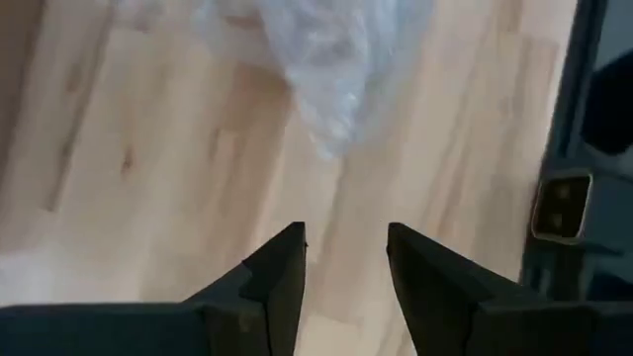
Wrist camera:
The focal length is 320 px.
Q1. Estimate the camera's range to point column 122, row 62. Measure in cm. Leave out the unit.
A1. 26.7

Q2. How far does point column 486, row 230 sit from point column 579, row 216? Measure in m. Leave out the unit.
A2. 0.057

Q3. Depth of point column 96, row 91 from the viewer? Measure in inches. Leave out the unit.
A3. 10.5

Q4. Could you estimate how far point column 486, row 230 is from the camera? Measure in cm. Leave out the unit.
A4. 22.9

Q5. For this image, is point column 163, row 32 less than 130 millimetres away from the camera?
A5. no

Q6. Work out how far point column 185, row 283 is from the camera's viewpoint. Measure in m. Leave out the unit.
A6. 0.249

